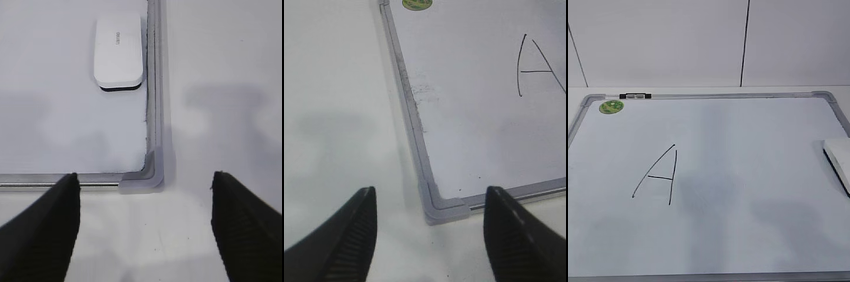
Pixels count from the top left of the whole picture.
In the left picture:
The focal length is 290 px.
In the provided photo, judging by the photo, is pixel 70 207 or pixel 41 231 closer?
pixel 41 231

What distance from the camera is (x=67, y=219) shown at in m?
0.104

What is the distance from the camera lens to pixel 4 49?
0.404 m

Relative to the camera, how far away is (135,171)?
0.304m

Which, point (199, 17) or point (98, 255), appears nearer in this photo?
point (98, 255)

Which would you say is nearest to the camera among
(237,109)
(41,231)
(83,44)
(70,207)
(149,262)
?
(41,231)

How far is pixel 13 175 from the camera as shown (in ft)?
1.022

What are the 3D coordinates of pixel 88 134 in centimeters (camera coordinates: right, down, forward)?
(-6.0, -0.8, 33.2)

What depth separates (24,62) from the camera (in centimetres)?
39.0

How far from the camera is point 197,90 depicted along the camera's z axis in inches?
13.94

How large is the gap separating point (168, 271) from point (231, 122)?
0.571 ft

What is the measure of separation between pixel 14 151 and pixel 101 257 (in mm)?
151

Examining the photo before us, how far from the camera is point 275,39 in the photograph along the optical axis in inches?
15.35

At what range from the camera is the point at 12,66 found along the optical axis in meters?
0.388

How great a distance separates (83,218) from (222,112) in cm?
19.5

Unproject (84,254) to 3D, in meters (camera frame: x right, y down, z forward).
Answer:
(-0.052, 0.105, 0.274)

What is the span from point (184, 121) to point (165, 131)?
2.7 centimetres

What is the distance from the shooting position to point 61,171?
0.312 m

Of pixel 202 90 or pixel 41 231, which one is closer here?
pixel 41 231

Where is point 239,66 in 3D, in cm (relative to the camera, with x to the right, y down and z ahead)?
(12.8, -9.6, 37.0)

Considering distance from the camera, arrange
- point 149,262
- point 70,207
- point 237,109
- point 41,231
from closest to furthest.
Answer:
point 41,231 < point 70,207 < point 149,262 < point 237,109

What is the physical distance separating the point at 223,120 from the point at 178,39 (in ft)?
0.469
